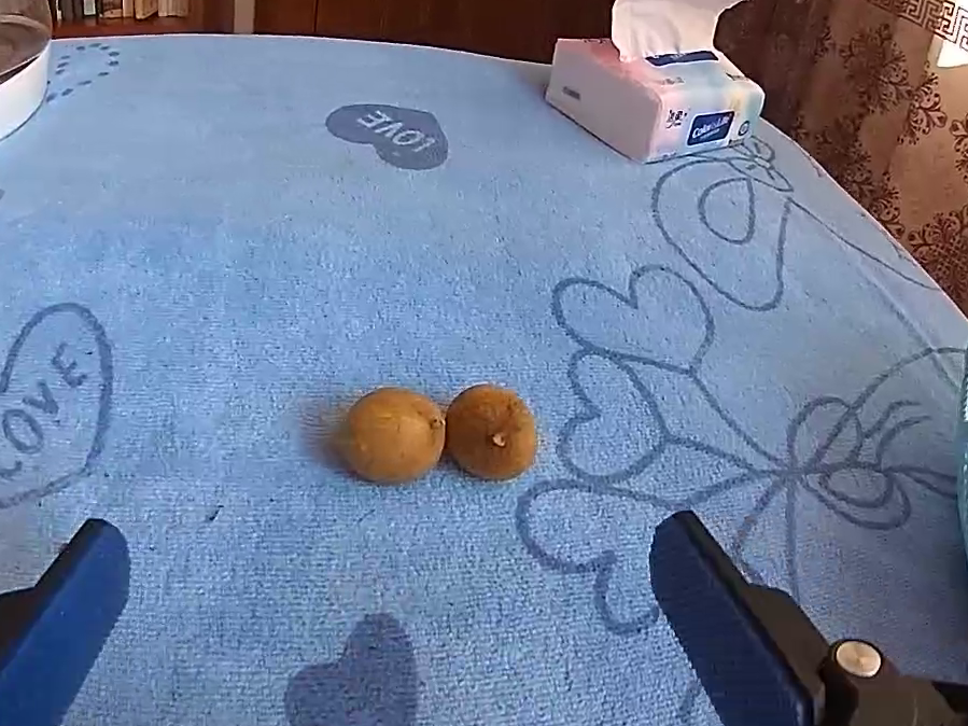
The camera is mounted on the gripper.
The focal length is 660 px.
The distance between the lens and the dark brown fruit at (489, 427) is 7.0in.
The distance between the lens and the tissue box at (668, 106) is 13.2in.
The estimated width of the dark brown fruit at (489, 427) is 1.0in.
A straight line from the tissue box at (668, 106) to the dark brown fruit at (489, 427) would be 10.1in long.
